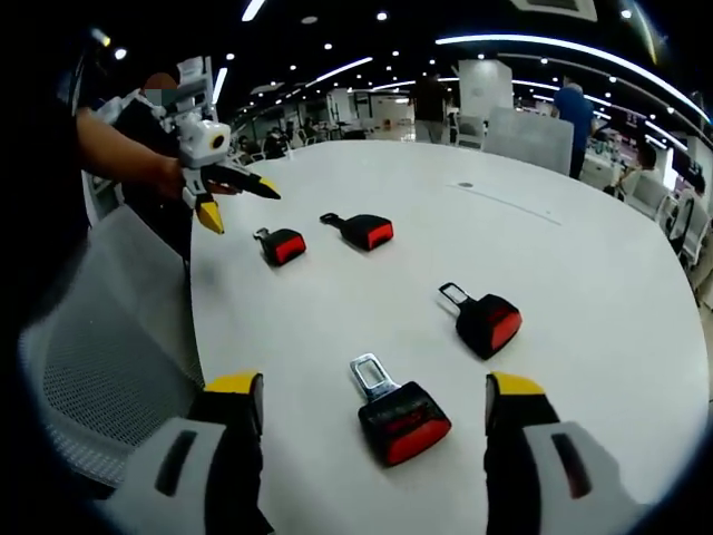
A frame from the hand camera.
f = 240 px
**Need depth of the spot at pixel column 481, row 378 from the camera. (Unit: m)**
0.16m

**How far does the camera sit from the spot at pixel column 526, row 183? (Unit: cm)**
54cm

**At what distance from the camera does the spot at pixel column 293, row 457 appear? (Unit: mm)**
126mm

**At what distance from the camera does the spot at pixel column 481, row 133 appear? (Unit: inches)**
90in

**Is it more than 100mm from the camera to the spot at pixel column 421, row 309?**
yes

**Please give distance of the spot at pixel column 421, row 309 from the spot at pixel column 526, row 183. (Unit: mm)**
599mm

